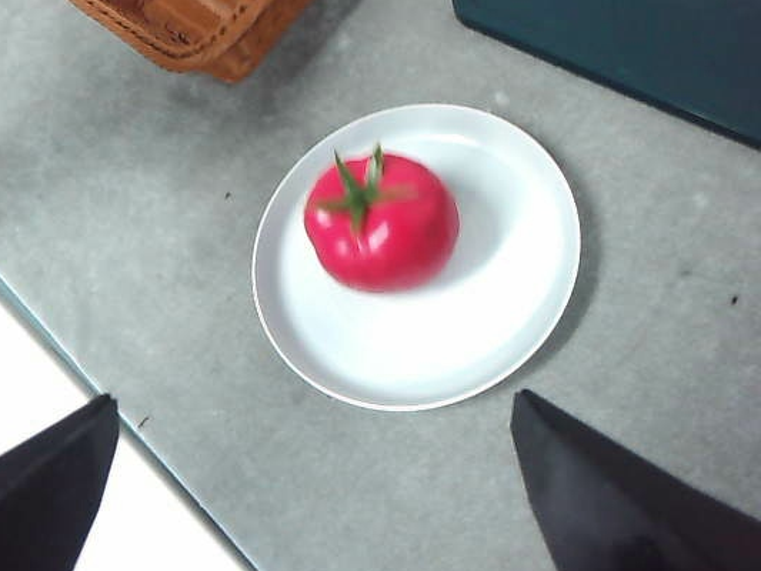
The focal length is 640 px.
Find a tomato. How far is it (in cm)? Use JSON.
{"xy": [381, 217], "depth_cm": 32.5}
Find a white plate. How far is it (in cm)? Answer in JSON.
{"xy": [420, 349], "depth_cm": 35.1}
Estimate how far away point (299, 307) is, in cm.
38.6
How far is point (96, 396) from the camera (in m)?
0.425
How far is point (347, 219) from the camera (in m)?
0.331
